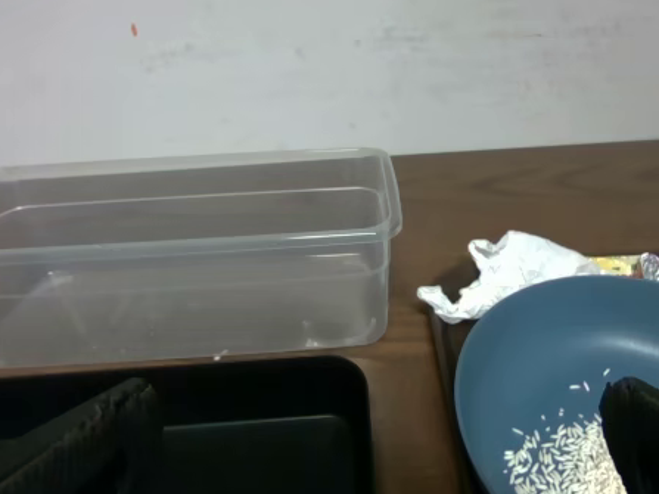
Where does the dark-blue bowl @ x=580, y=325 sit, left or right, with respect to the gripper? Answer in a sentence.
To reach the dark-blue bowl @ x=580, y=325, the hand has to go right.
What forward advance puts the fingertips level with the dark-blue bowl @ x=580, y=325? Round it. Answer in a sentence.
The approach-axis offset between the TCP and the dark-blue bowl @ x=580, y=325 is 18 centimetres.
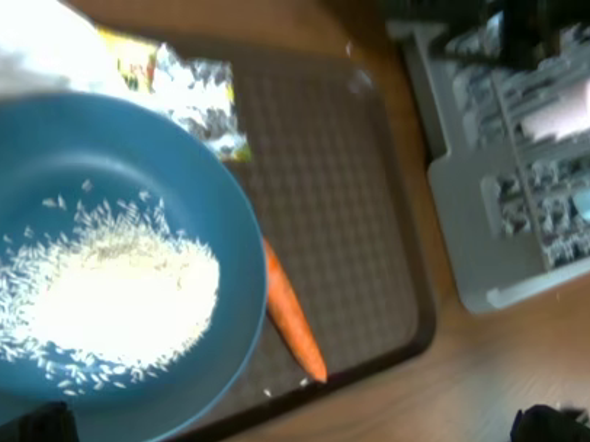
Where does the dark-blue bowl @ x=19, y=153 sit, left or right, with respect to the gripper? Answer in a sentence.
To reach the dark-blue bowl @ x=19, y=153, the hand has to go left.
What forward advance puts the fingertips level with the orange carrot @ x=287, y=313? Round it. Answer in a sentence.
The approach-axis offset between the TCP and the orange carrot @ x=287, y=313 is 23 centimetres.
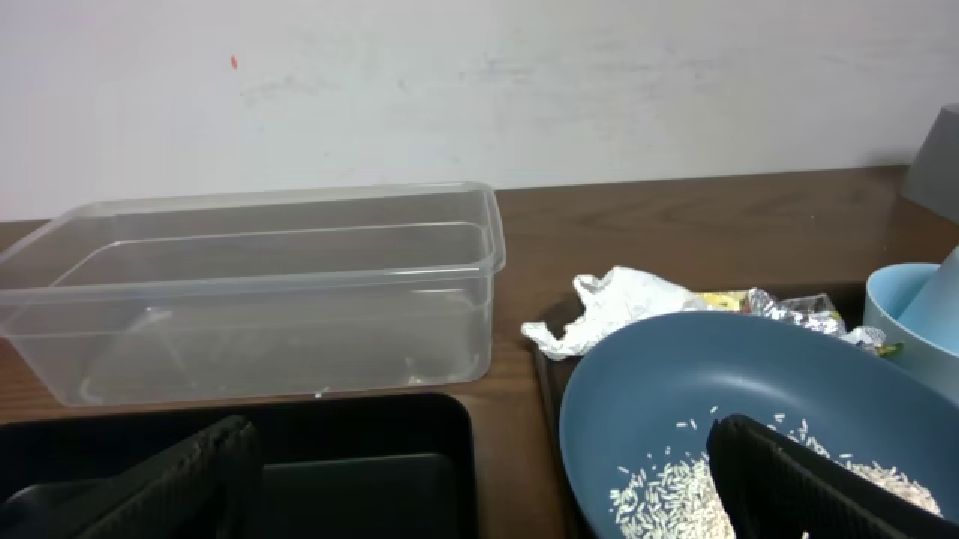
Where does the dark-blue bowl @ x=687, y=361 sit, left or right, with respect to the gripper? Answer in a sentence.
To reach the dark-blue bowl @ x=687, y=361, the hand has to go right.
What forward advance puts the fingertips level with the dark-blue bowl @ x=687, y=361? Round it. Answer in a sentence.
The approach-axis offset between the TCP and the dark-blue bowl @ x=687, y=361 is 18 centimetres.
